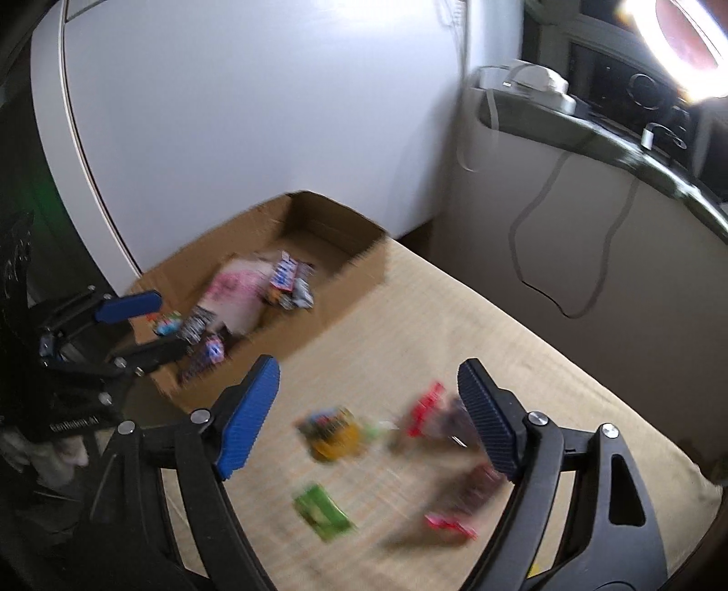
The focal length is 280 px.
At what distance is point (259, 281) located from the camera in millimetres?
251

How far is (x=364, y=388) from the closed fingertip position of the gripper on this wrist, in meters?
0.11

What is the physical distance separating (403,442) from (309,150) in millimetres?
348

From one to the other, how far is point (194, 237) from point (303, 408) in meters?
0.23

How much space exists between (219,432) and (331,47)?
39.0 cm

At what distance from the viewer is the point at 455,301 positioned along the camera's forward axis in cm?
29.0

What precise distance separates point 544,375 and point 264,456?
0.26 m

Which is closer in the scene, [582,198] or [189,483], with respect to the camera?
[189,483]

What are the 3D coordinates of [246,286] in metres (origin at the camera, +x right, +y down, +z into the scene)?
(-0.113, -0.001, 0.249)

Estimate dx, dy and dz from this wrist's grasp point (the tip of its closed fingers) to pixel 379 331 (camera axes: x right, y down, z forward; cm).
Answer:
(1.2, 0.5, 13.8)

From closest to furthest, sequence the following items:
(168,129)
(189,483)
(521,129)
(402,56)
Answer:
(189,483) < (168,129) < (402,56) < (521,129)

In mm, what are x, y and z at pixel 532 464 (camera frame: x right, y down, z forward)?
(41, 44, 50)

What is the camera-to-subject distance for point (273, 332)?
20.2 cm

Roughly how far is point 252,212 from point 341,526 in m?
0.34

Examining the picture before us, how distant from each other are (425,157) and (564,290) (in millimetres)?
390

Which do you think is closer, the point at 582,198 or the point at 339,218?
the point at 339,218

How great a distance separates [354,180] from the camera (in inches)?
16.39

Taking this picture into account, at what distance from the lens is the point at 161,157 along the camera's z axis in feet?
0.68

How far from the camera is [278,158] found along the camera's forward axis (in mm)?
310

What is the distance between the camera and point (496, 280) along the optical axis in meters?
0.60

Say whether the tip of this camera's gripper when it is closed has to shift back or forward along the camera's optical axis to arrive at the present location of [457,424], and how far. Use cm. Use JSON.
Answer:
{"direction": "forward", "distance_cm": 4.8}

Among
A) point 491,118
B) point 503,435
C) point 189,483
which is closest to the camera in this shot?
point 189,483

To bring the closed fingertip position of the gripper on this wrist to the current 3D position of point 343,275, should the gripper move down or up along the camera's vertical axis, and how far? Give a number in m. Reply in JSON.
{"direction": "up", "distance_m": 0.047}

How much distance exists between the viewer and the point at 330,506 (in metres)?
0.15

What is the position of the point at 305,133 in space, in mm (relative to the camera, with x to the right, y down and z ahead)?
(-77, -197, 313)

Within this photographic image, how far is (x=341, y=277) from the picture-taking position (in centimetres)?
23.5

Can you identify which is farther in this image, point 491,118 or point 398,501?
point 491,118
